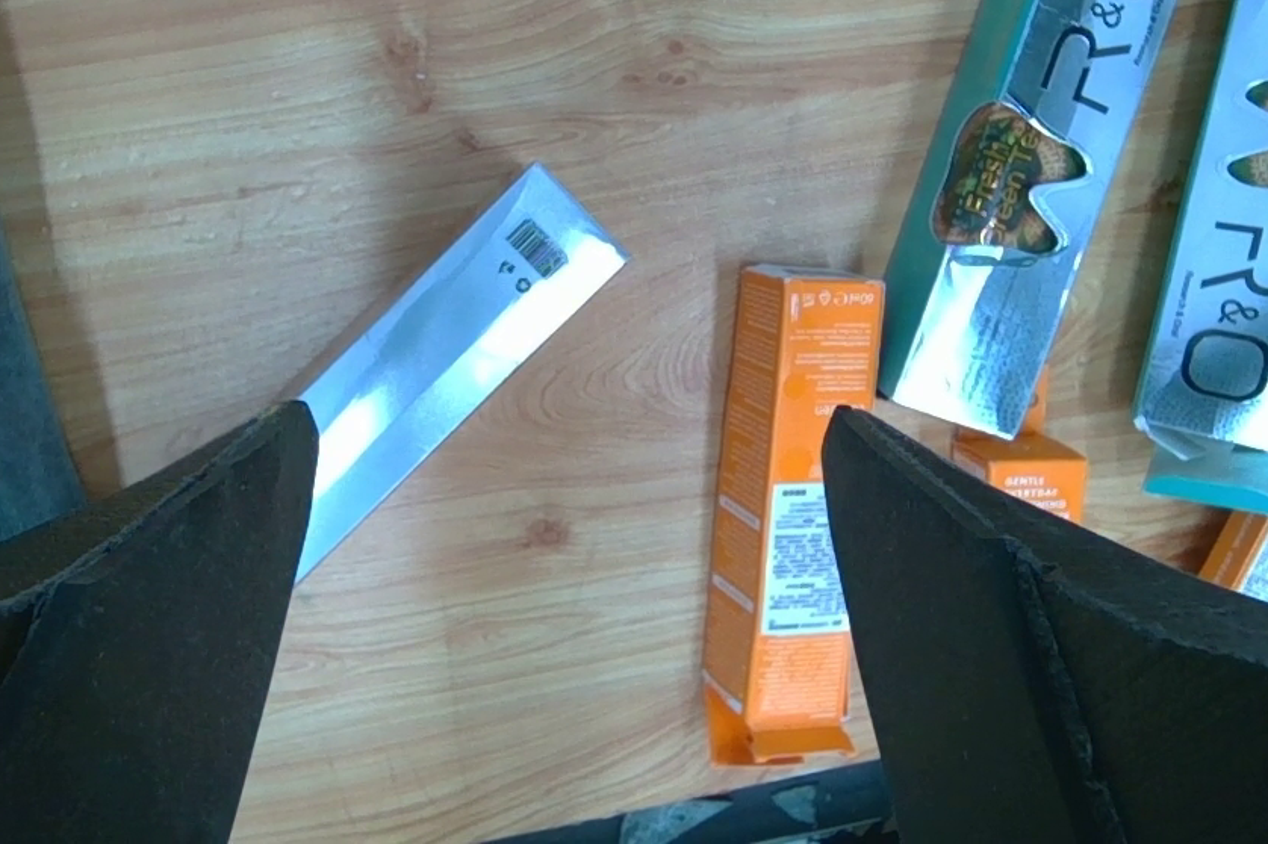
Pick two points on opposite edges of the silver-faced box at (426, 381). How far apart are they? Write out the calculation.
Actual size ≈ 3.9 cm
Opposite edges: (369, 323), (463, 419)
Size in pixels = √((463 − 369)² + (419 − 323)²) = 134 px
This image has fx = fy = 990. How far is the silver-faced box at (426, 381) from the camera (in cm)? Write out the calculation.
Distance = focal length × actual size / size in pixels = 990 × 3.9 / 134 = 28.8 cm
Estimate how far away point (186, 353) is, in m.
0.330
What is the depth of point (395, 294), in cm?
33.6
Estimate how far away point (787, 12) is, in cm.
34.2
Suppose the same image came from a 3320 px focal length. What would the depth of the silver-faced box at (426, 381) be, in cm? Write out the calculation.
Distance = focal length × actual size / size in pixels = 3320 × 3.9 / 134 = 96.6 cm
